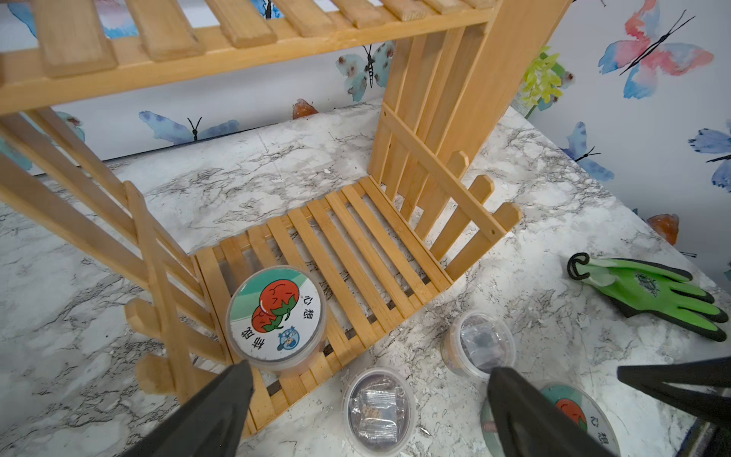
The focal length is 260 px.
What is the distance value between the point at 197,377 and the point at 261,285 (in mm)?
77

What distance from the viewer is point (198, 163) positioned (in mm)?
420

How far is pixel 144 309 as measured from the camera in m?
0.158

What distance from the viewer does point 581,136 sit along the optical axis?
1.984ft

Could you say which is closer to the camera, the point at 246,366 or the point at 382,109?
the point at 246,366

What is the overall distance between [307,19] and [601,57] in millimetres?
692

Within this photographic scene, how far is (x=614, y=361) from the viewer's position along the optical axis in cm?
35.6

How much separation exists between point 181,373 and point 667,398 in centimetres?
36.4

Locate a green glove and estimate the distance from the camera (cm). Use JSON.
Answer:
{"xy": [649, 293], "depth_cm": 40.1}

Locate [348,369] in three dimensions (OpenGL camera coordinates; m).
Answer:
(-0.024, -0.152, -0.304)

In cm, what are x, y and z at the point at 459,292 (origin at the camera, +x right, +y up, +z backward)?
(13.2, -8.1, -37.3)

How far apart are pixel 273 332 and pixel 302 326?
2.3 centimetres

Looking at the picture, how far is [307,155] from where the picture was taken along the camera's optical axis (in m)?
0.464

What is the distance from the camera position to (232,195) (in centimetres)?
39.9

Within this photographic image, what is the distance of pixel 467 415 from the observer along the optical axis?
29.9 cm

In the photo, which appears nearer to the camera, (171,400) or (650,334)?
(171,400)

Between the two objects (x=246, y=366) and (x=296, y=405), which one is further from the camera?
(x=296, y=405)

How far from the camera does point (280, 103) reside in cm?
48.9
